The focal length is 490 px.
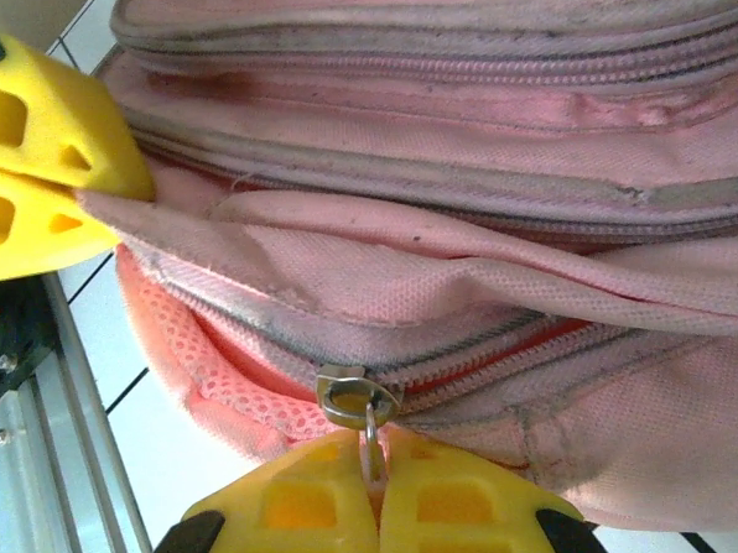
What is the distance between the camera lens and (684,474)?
9.5cm

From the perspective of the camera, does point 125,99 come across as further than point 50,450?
No

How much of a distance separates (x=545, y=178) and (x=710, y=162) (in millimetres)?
29

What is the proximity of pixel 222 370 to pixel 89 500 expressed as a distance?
22.8cm

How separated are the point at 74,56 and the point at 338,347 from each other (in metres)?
0.518

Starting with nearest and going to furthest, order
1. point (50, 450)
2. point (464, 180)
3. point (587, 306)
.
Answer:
point (587, 306)
point (464, 180)
point (50, 450)

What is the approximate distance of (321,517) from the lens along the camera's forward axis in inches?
2.80

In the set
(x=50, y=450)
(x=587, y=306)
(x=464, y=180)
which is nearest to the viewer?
(x=587, y=306)

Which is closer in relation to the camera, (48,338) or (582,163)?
(582,163)

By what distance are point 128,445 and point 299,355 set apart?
0.768 ft

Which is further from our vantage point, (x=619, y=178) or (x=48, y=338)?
(x=48, y=338)

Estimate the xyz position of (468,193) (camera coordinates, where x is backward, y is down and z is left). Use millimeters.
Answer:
(-103, -18, -21)

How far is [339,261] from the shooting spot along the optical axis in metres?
0.091

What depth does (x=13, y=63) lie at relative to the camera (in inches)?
3.70

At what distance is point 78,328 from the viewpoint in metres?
0.330

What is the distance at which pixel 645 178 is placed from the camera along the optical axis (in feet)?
0.302

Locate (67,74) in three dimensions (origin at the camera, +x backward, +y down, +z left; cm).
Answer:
(-10.3, -4.3, 6.4)

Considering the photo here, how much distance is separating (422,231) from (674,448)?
0.212 ft

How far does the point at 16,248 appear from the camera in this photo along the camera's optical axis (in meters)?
0.102

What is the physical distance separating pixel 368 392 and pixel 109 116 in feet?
0.276

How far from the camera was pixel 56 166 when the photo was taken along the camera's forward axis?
3.90 inches

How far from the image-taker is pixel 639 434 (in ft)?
0.311

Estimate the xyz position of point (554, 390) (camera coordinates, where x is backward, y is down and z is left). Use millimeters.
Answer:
(-94, 22, -36)
